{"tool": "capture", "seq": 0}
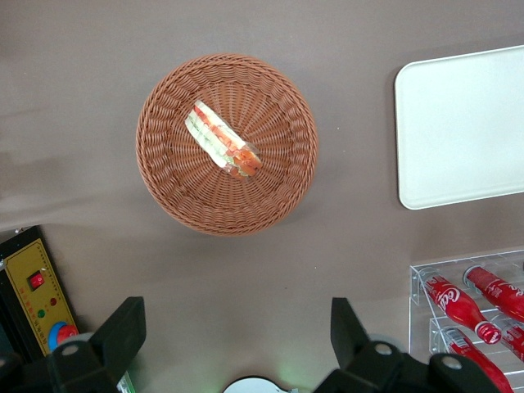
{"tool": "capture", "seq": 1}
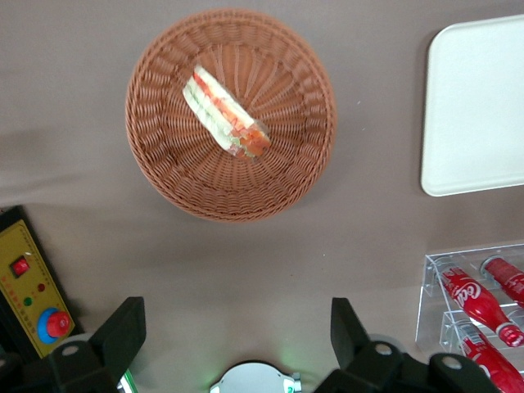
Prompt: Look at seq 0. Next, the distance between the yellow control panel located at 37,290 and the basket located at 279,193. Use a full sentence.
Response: The distance of the yellow control panel located at 37,290 from the basket located at 279,193 is about 45.0 cm.

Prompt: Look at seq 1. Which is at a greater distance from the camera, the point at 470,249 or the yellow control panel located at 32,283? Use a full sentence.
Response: Of the point at 470,249 and the yellow control panel located at 32,283, the one sitting further away is the point at 470,249.

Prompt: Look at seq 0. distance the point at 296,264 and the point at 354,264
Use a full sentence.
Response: Measured in 3D, the distance from the point at 296,264 to the point at 354,264 is 11.7 cm.

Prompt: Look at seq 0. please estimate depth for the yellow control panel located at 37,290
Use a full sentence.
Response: The distance between the camera and the yellow control panel located at 37,290 comes out to 54.2 cm.

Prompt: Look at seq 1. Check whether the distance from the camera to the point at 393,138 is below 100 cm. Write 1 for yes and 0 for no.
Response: 1

